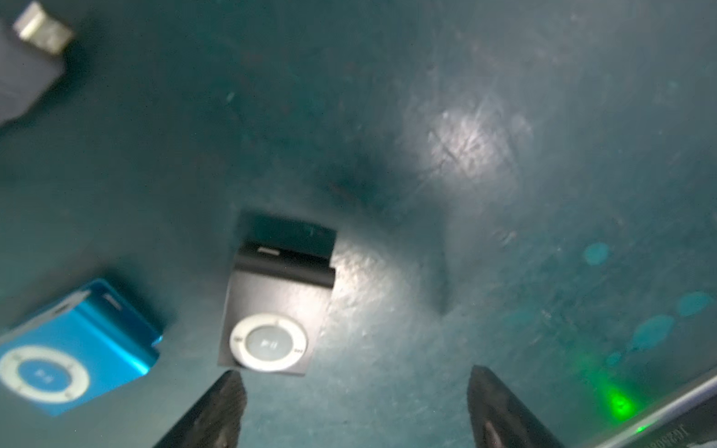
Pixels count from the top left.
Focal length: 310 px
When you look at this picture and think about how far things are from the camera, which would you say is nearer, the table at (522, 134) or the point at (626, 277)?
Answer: The table at (522, 134) sits closer.
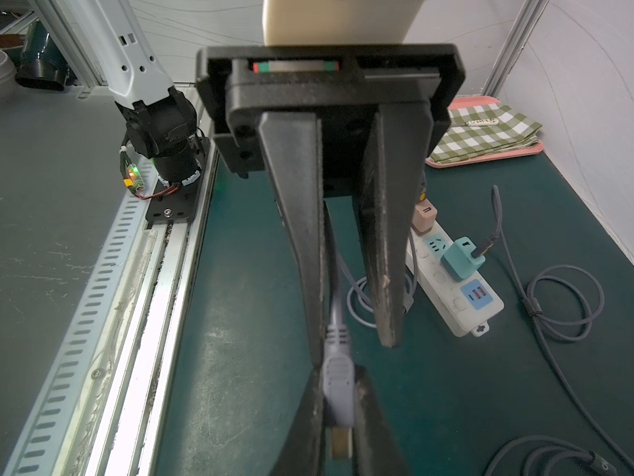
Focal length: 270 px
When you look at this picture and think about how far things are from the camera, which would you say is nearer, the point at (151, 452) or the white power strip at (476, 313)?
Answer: The point at (151, 452) sits closer.
